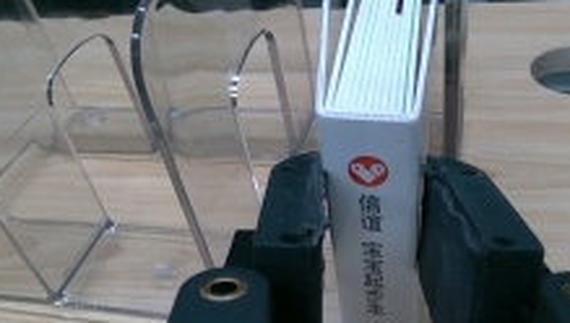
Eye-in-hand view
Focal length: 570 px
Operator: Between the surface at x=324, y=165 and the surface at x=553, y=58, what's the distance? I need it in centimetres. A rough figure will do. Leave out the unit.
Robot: 29
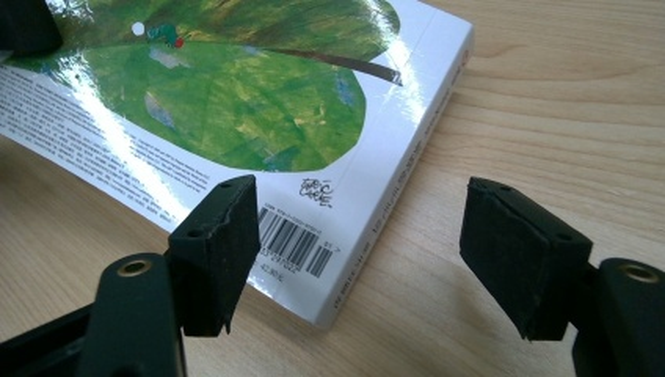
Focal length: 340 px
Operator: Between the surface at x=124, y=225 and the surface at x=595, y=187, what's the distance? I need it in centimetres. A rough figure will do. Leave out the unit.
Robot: 20
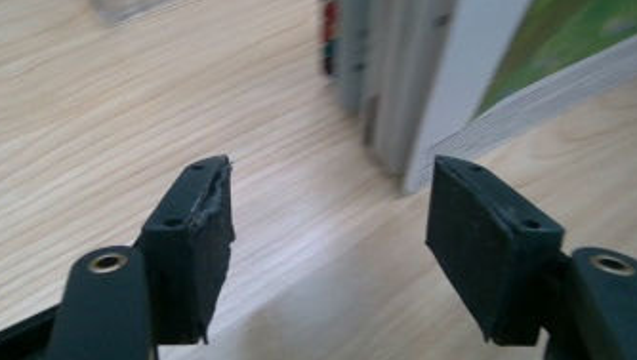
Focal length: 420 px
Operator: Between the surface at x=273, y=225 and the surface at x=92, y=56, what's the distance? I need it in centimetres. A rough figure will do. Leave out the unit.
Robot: 14
